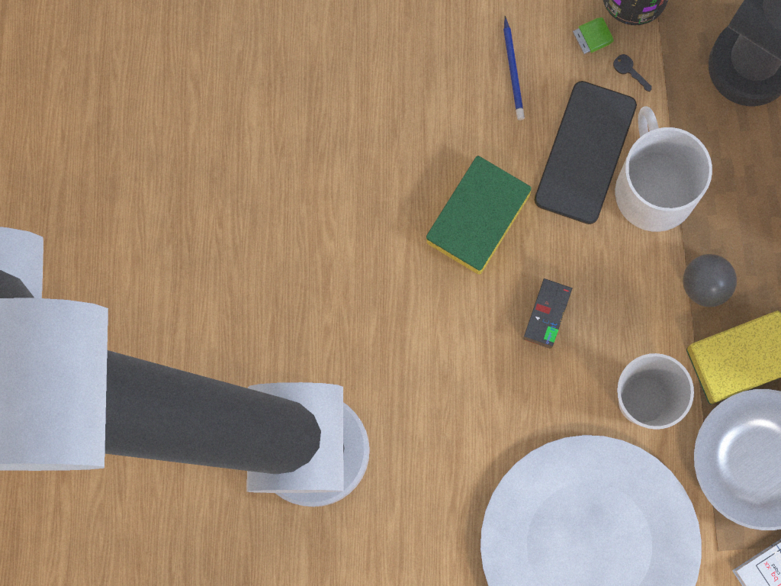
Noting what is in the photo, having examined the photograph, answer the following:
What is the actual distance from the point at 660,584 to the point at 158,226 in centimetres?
66.9

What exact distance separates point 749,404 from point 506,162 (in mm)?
372

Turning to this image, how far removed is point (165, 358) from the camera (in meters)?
1.67

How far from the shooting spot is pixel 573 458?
1615 mm

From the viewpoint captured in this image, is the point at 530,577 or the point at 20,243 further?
the point at 530,577

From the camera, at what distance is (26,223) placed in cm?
169.6

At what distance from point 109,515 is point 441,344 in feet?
1.33

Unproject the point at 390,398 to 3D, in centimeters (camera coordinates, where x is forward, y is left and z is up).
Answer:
(164.7, 0.0, -11.5)

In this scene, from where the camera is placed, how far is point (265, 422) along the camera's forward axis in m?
1.26

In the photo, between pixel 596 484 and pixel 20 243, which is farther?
pixel 596 484

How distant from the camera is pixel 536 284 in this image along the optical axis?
5.445ft

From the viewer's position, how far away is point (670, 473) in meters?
1.60

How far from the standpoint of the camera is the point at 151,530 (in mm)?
1635

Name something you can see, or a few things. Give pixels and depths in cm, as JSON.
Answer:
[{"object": "mug", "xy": [662, 175], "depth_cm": 166.6}, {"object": "box", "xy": [547, 313], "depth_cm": 162.7}]

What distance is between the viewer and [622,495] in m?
1.61

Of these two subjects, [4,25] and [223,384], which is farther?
[4,25]

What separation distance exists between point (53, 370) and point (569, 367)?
0.83 m

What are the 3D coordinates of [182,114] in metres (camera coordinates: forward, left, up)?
(1.708, 0.234, 0.202)
